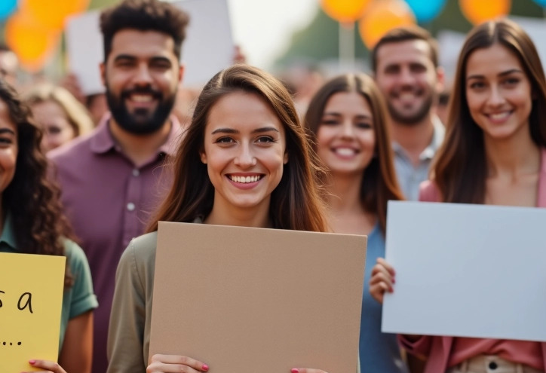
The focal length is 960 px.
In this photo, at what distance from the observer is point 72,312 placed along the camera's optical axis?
374 cm

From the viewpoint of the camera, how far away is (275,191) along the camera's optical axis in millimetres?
3591

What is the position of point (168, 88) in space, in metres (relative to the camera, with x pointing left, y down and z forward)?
(0.54, -0.51, 4.95)

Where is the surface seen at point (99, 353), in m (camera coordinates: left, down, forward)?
(0.82, 0.78, 4.45)

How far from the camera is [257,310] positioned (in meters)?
3.22

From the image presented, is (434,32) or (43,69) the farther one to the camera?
(434,32)

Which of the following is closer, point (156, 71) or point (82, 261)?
point (82, 261)

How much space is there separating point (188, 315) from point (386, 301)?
115cm

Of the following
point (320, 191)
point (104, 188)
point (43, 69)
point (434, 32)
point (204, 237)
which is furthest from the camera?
point (434, 32)

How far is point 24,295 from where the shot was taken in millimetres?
3398

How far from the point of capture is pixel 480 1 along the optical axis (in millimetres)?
20117

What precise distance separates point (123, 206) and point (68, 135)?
183 centimetres

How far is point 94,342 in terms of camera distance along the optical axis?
447cm

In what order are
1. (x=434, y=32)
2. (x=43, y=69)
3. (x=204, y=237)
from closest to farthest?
(x=204, y=237), (x=43, y=69), (x=434, y=32)

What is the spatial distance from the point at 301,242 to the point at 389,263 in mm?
968

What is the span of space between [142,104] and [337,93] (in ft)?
3.27

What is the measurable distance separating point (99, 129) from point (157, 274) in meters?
2.01

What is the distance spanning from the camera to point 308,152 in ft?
11.7

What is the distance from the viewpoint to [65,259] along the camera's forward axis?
3.37 metres

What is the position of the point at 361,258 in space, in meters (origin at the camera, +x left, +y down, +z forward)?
(-0.30, 0.24, 3.23)

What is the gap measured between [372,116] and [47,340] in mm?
2086

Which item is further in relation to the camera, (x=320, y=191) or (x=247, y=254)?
(x=320, y=191)

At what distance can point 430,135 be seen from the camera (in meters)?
5.88
